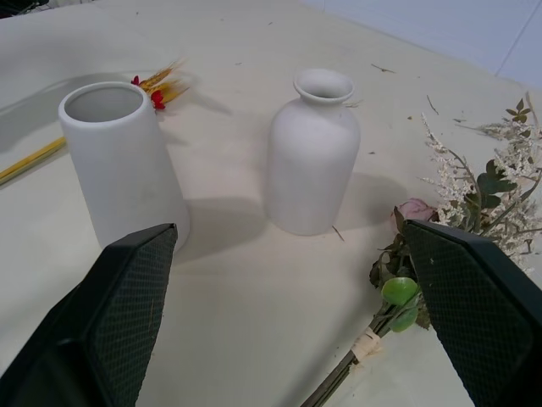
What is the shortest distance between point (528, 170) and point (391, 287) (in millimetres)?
110

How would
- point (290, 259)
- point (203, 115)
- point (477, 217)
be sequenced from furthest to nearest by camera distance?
point (203, 115) > point (290, 259) > point (477, 217)

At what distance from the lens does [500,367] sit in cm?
6.3

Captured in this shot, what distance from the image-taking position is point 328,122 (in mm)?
244

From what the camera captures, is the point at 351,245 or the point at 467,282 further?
the point at 351,245

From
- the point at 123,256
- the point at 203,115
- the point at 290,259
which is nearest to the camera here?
the point at 123,256

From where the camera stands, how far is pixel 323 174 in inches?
10.15

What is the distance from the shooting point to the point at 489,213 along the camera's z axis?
21.8cm

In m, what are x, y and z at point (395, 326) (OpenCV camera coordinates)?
(0.087, 0.083, 0.223)

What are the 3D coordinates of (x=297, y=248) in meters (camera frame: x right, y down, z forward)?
(0.029, 0.042, 0.307)

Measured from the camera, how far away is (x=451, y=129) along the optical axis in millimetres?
467

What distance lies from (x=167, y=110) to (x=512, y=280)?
447mm

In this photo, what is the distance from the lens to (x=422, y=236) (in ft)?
0.30

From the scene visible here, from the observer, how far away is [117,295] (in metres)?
0.06

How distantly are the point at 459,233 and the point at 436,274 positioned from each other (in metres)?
0.01

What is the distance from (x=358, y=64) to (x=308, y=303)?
0.49 meters

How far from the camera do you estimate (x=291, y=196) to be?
27.3 centimetres

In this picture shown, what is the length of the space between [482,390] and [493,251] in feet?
0.09

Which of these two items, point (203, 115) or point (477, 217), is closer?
point (477, 217)

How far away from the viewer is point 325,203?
0.28m

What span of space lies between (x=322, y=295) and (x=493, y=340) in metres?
0.22

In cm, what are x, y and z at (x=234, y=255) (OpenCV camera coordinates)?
(-2.9, 4.7, 30.0)

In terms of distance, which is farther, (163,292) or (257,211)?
(257,211)
